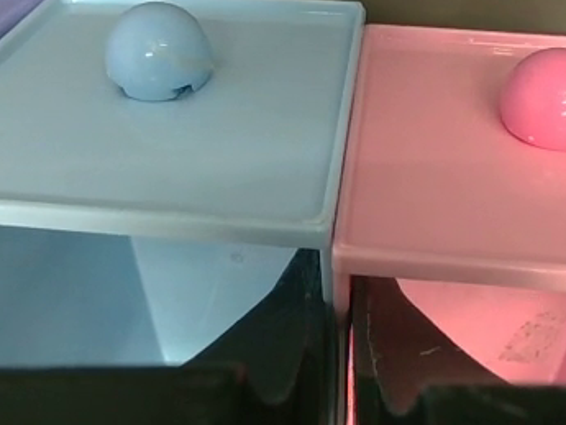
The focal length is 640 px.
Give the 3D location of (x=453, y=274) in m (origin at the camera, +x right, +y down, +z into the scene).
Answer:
(0.027, 0.010, 0.101)

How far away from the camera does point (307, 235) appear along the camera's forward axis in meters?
0.10

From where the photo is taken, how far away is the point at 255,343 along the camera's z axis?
90 millimetres

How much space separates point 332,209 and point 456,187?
0.02 meters

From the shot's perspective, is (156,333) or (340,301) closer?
(340,301)

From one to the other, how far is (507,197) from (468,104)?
3.0 centimetres

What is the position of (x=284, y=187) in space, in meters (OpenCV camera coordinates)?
(0.000, -0.004, 0.109)

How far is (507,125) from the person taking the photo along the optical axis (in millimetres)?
124

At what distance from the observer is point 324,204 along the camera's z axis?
0.348 feet

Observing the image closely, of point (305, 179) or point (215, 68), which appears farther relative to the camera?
point (215, 68)

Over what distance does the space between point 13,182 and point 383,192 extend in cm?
6.3

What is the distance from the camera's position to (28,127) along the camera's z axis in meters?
0.12

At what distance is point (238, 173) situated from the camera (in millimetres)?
112

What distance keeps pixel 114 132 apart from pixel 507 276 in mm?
75

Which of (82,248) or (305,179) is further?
(82,248)

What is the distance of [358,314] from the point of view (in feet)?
0.33

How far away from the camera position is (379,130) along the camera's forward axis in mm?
126

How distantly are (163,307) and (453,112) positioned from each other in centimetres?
13.1

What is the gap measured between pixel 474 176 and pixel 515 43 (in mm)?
51

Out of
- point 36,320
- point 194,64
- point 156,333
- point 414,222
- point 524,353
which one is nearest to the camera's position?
point 414,222

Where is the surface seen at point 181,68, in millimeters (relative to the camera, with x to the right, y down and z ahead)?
(-20, -28, 125)

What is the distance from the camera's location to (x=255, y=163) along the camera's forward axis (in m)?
0.11

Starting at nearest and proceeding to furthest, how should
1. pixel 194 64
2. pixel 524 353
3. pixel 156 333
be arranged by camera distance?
pixel 194 64 < pixel 524 353 < pixel 156 333
